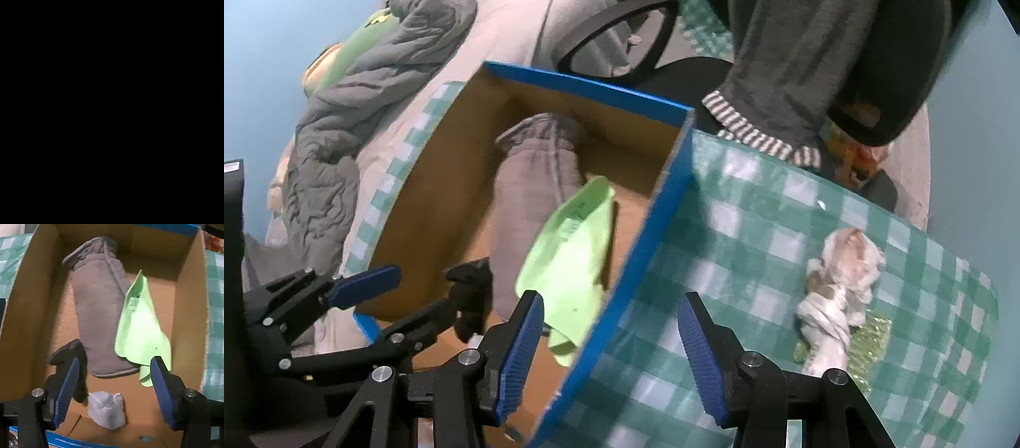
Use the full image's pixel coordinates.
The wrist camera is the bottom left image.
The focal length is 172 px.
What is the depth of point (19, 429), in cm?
5.2
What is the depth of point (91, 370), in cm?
25.9
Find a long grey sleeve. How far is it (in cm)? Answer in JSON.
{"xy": [99, 308], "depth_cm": 23.7}
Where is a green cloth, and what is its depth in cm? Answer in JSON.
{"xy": [140, 328], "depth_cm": 24.7}
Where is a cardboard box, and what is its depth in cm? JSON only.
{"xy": [17, 305], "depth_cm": 19.7}
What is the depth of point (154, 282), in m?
0.30
